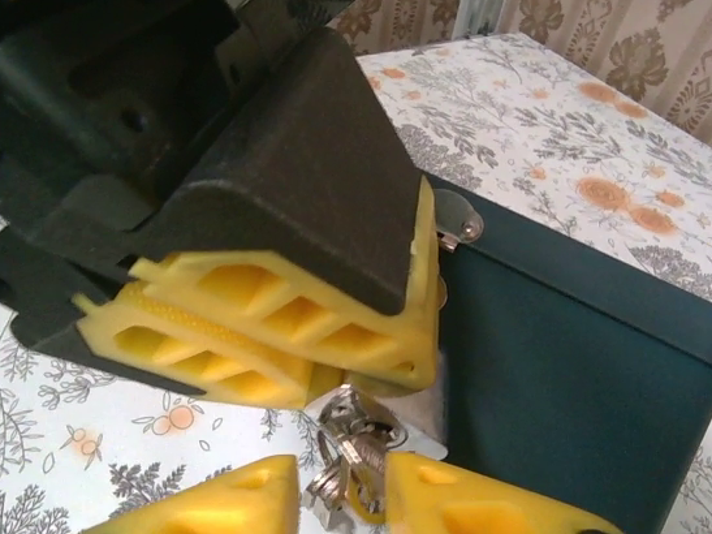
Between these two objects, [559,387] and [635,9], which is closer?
[559,387]

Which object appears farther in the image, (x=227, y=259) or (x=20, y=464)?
(x=20, y=464)

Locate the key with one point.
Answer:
(345, 460)

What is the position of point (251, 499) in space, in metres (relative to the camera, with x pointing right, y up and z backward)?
(-0.015, -0.034, -0.072)

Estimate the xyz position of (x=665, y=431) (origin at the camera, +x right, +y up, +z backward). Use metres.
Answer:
(0.071, -0.038, -0.118)

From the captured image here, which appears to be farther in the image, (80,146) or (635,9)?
(635,9)

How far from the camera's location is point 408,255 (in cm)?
8.2

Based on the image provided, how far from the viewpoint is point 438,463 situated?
8.3cm

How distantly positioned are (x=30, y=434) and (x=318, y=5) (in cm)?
22.8

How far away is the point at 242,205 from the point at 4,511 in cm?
23.3

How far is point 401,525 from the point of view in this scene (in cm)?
7.1

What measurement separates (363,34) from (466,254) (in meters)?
0.56

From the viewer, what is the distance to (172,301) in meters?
0.07

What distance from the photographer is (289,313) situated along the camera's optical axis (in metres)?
0.08

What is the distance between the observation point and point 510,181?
0.41 metres

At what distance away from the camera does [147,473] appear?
225 mm

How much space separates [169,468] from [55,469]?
51 mm

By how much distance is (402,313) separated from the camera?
8.1 cm
